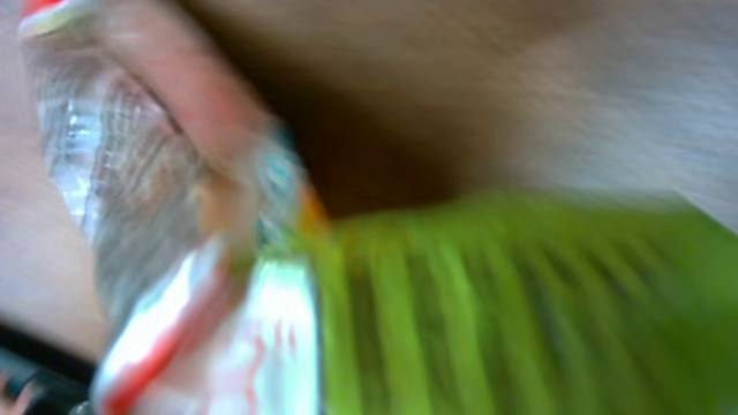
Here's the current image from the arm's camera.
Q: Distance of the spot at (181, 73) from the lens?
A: 0.08 metres.
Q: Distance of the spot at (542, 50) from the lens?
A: 0.06 metres.
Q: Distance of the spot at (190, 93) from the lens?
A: 0.08 metres.
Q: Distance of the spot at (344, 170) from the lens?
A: 0.09 metres.
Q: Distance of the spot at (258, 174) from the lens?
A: 0.08 metres.
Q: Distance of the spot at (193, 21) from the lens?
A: 0.08 metres.
